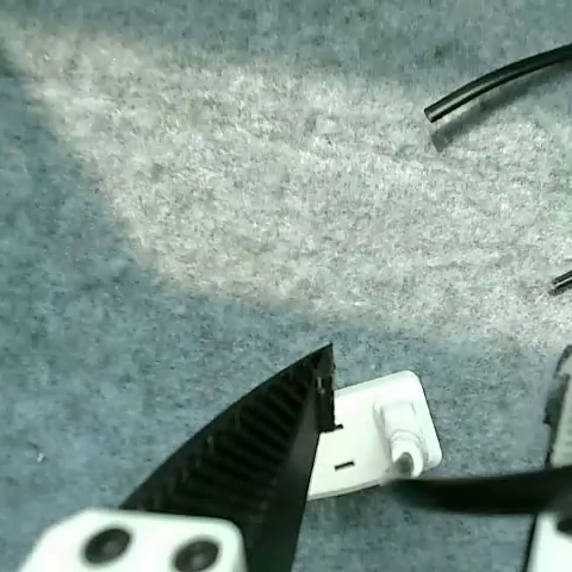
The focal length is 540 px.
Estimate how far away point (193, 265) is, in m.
0.18
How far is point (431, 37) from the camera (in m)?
0.17
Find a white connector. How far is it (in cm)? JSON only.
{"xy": [373, 436], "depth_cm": 17.9}
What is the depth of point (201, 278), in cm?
17.7
